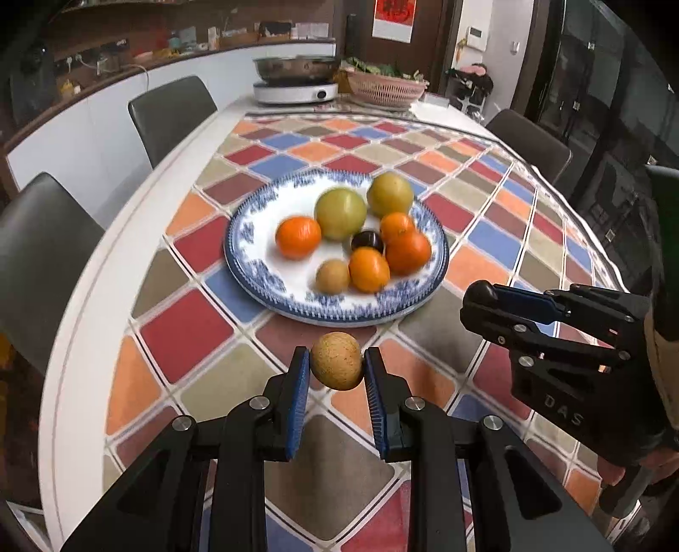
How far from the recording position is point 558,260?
27.3 cm

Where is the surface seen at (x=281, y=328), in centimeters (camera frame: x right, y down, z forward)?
(-4.1, 3.0, 19.2)

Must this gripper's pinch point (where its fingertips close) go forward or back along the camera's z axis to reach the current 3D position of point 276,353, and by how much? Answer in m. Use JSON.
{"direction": "forward", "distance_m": 0.049}

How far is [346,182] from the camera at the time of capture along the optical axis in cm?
30.4

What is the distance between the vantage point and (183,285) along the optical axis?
209 millimetres

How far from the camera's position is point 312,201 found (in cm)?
28.3

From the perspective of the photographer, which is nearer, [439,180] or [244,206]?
[244,206]

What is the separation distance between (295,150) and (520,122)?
777 millimetres

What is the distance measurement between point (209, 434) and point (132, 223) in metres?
0.333

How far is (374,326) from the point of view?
19.8 centimetres

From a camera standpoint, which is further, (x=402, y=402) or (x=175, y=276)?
(x=175, y=276)

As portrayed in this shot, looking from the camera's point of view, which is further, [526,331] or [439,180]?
[439,180]

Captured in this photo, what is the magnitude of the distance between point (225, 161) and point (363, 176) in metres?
0.225

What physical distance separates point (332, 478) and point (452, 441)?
0.111m

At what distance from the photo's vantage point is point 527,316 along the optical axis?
0.141 meters

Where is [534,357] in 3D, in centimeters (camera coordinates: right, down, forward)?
(9.4, 3.3, 9.5)

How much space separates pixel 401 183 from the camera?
24.5cm

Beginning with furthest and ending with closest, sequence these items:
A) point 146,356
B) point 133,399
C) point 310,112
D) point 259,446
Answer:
point 310,112 > point 146,356 > point 133,399 > point 259,446

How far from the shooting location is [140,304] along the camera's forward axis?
192 millimetres

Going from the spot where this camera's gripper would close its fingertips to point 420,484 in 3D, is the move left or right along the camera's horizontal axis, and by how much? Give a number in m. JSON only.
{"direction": "right", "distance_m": 0.019}

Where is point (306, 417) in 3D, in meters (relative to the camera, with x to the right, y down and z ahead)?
(-0.020, 0.083, 0.154)

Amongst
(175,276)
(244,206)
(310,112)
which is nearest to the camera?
(175,276)

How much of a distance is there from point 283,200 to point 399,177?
12.9 cm

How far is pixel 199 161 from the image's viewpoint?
36.0cm

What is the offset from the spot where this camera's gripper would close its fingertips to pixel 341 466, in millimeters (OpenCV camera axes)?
(3, 75, 5)

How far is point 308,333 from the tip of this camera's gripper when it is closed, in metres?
0.064

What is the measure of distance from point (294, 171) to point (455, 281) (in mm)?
254
